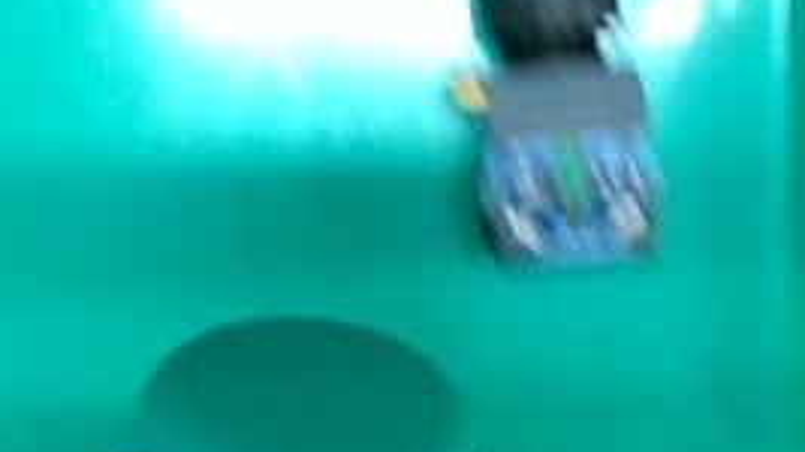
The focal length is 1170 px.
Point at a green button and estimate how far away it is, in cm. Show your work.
Location: (303, 423)
Opposite edges: (144, 415), (469, 442)
Size in the image = √((469 - 144)² + (442 - 415)²) = 326 px
Physical size ≈ 3.8 cm
Distance from the camera = focal length · physical size / size in the image = 1170 · 3.8 / 326 = 13.6 cm
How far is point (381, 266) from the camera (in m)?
0.263
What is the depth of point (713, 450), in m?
0.264
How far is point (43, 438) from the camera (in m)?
0.263
